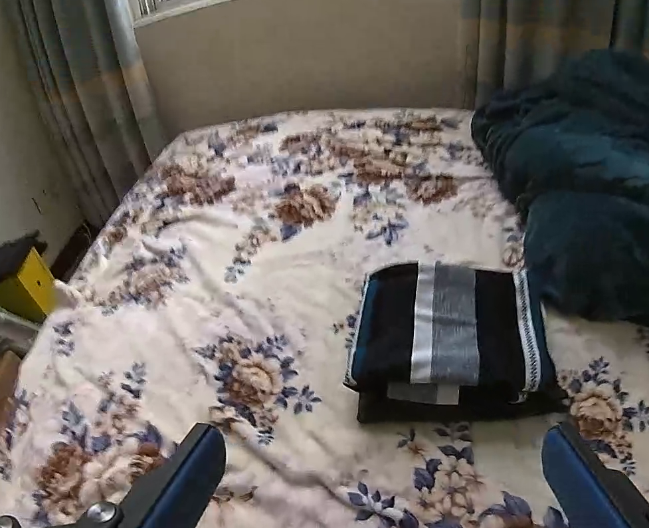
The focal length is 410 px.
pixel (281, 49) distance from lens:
143.3 centimetres
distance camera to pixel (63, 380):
68.7 centimetres
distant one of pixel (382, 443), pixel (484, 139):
pixel (484, 139)
